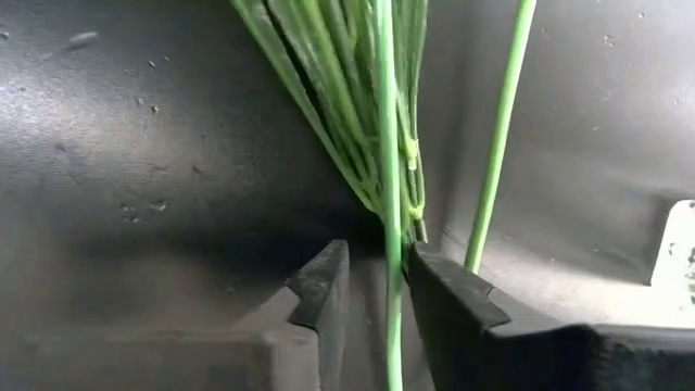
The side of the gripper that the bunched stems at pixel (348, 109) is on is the left.
